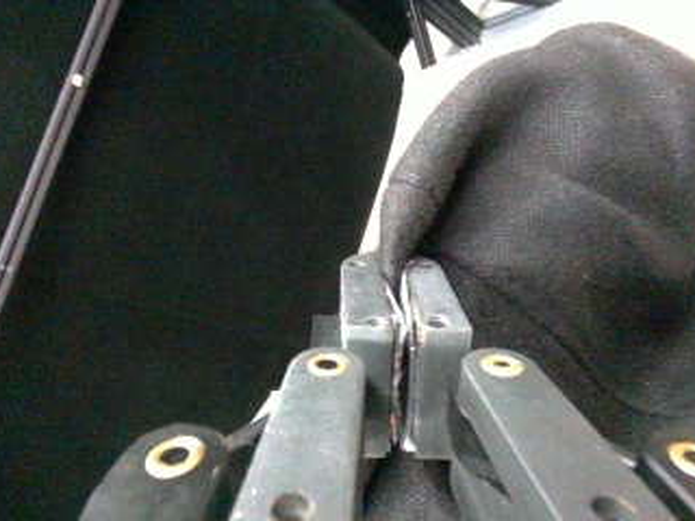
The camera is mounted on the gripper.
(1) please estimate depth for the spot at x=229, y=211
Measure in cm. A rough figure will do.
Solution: 123 cm
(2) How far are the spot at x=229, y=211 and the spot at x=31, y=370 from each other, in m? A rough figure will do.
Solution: 0.58 m
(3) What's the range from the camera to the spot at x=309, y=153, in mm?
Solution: 1317 mm
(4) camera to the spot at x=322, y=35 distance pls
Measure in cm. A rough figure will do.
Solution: 129 cm
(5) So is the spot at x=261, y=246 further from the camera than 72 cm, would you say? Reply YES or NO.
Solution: YES
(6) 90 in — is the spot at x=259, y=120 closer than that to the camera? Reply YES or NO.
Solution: YES
